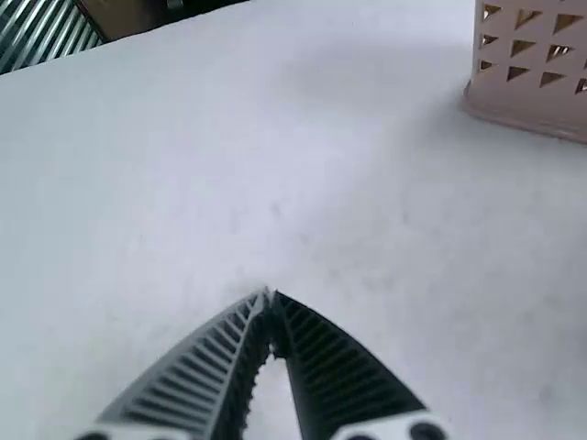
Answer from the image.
1. For the point at column 170, row 42 and the point at column 325, row 68, whose distance to the camera is larger?
point at column 170, row 42
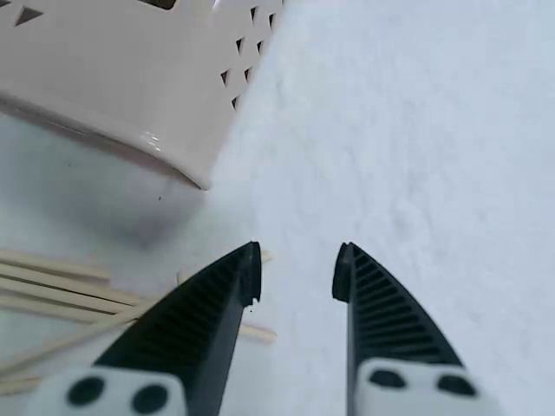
2. For the point at column 440, row 16 and the point at column 189, row 306, whose distance to the camera is larger?
point at column 440, row 16
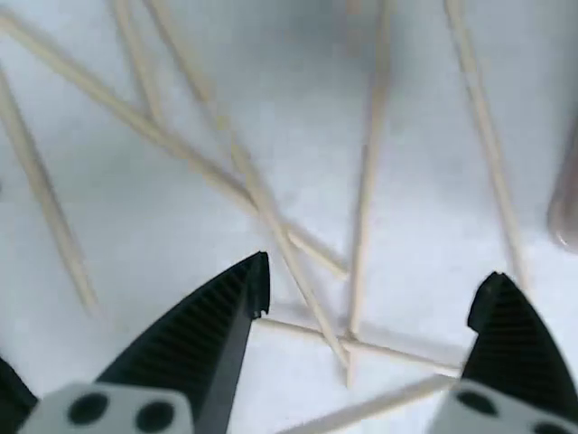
3. For the point at column 71, row 420 and the point at column 508, row 135, whose distance to the camera is larger?
point at column 508, row 135
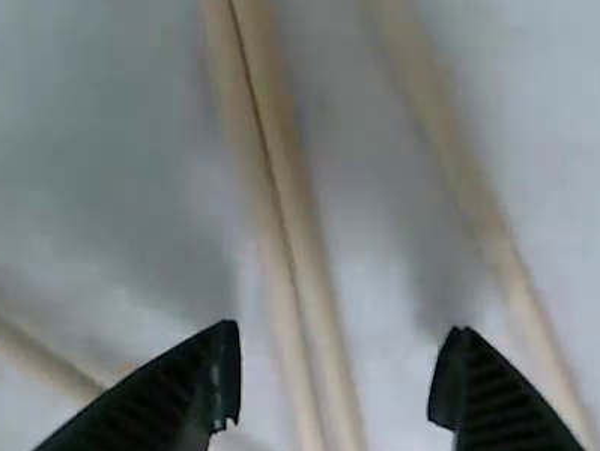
4. For the point at column 130, row 351 and the point at column 95, row 5, whose distance to the camera is larger?
point at column 130, row 351
